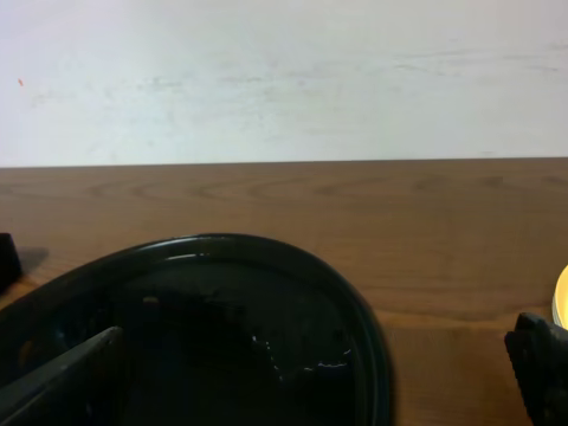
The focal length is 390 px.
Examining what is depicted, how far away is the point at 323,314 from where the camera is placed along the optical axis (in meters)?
0.330

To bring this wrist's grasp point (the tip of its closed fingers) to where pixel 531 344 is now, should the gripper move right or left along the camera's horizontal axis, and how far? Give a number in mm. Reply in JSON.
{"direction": "right", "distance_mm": 46}

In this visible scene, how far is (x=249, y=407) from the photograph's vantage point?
0.268 m

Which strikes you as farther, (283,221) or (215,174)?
(215,174)

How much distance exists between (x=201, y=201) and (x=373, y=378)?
14.89 inches

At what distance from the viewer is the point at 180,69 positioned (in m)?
0.606

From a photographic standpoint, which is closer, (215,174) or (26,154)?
(215,174)

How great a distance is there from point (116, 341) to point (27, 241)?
0.528 m

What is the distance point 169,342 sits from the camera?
330mm

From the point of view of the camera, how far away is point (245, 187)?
58.8 cm

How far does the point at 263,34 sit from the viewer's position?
1.803 ft

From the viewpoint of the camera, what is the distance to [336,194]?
0.529 metres

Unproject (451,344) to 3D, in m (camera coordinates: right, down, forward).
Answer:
(0.130, 0.102, 0.289)

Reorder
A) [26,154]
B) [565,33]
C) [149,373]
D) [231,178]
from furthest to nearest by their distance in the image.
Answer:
1. [26,154]
2. [231,178]
3. [565,33]
4. [149,373]

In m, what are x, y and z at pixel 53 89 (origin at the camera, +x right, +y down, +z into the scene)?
(-0.394, -0.213, 0.682)

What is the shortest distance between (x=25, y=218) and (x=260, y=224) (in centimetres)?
37.4

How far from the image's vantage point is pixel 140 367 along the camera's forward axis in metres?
0.311

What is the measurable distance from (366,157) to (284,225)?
0.214 meters

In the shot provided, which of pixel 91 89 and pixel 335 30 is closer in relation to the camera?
pixel 335 30

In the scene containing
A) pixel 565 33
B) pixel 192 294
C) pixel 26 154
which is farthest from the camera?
pixel 26 154

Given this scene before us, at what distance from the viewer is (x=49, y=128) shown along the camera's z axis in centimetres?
72.7

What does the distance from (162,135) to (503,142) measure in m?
0.550

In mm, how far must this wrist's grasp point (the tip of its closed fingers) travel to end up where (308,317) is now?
242

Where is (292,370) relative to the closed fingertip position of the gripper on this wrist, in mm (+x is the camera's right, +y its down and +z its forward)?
(1, 84, 193)

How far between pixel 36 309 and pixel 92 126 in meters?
0.423

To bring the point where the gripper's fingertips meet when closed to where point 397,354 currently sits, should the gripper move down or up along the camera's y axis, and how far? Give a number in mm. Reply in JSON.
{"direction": "down", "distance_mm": 74}

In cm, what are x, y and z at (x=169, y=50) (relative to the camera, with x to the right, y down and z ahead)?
(-17.3, -24.8, 59.5)
